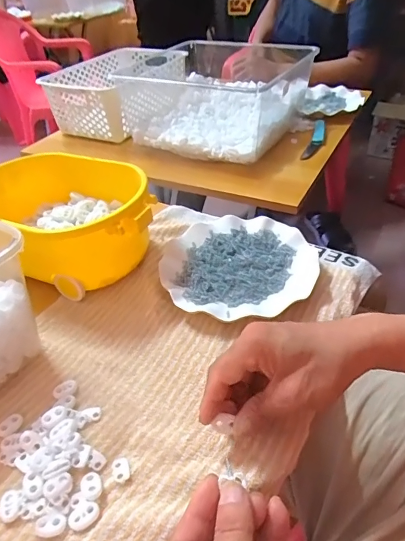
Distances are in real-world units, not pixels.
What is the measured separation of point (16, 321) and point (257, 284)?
25.4 centimetres

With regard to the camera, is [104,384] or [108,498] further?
[104,384]

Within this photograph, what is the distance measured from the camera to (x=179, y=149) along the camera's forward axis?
2.428ft

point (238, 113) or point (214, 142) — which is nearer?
point (214, 142)

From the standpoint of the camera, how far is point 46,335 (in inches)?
17.39

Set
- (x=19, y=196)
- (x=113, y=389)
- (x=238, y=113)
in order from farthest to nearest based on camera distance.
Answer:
(x=238, y=113) → (x=19, y=196) → (x=113, y=389)

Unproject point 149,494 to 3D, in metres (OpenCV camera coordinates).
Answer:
(-0.041, 0.172, 0.313)

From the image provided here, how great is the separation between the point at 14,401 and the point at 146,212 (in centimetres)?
22.8

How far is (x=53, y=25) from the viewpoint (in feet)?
7.262

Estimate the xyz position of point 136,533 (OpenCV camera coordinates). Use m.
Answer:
(-0.047, 0.187, 0.289)

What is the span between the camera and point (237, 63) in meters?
1.058

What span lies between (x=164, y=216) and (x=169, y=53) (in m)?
0.546

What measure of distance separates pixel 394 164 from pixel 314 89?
65.7 cm

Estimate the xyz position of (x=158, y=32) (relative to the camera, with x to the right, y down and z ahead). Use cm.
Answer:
(-19.3, -104.5, 178.7)

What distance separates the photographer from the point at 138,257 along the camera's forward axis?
0.473 metres

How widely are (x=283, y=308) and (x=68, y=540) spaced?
0.273 metres

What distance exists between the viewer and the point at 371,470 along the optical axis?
0.375 m

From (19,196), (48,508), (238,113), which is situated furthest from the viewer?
(238,113)

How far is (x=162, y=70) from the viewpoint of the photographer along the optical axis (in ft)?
3.045

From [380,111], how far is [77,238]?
162.4 cm

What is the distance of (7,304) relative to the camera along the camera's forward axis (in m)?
0.355

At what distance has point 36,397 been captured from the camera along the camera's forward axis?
1.266 ft

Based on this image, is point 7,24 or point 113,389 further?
point 7,24
